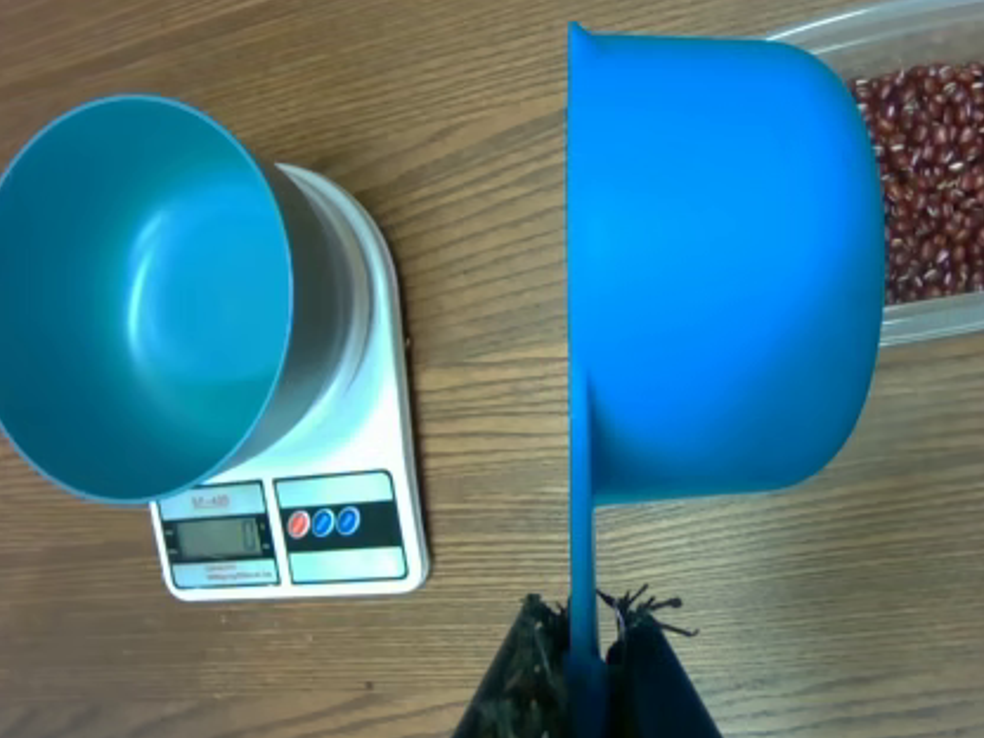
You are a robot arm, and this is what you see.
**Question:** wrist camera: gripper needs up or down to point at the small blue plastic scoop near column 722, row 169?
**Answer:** up

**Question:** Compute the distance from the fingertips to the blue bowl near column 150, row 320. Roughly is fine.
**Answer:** around 38 cm

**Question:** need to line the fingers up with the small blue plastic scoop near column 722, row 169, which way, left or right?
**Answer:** right

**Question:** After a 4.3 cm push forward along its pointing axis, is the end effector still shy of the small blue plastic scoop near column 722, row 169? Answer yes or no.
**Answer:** no

